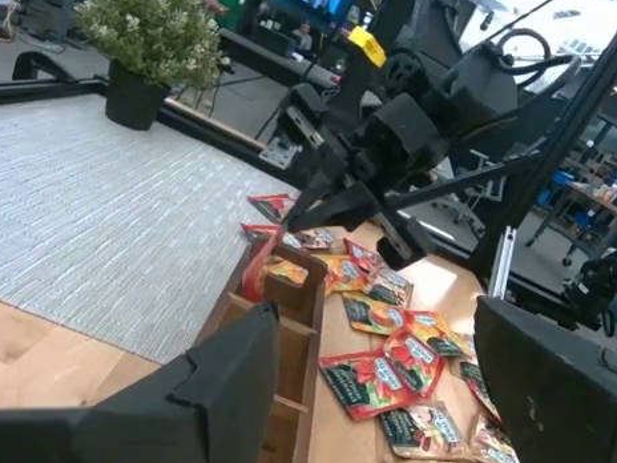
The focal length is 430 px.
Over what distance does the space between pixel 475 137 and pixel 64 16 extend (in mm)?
4661

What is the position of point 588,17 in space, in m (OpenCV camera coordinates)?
(2.629, -2.005, 3.861)

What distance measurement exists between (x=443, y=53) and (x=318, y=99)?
0.179m

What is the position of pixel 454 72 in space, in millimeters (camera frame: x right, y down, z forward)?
(120, -130, 346)

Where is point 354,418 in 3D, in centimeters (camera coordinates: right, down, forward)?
(3.5, 14.2, 32.4)

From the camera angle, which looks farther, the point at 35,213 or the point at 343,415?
the point at 35,213

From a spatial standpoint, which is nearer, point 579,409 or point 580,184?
point 579,409

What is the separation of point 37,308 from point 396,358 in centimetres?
29.8

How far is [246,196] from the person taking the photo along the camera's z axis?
0.619 meters

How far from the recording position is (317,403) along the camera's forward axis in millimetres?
325

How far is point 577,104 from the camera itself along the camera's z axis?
667 millimetres

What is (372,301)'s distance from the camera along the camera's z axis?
0.497 metres

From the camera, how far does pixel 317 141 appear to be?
37.9cm

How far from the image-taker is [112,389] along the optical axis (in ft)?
0.872

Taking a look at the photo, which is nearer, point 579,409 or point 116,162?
point 579,409

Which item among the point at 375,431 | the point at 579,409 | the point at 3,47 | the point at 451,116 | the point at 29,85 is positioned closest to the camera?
the point at 579,409

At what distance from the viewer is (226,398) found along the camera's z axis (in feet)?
0.227

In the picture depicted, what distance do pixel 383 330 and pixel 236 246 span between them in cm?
18.4

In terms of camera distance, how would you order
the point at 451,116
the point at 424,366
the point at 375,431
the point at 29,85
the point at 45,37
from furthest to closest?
the point at 45,37
the point at 29,85
the point at 424,366
the point at 451,116
the point at 375,431

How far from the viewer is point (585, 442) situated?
63mm

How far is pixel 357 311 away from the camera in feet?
1.522

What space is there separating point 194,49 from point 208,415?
0.606m

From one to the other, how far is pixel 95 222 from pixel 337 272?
0.261 metres
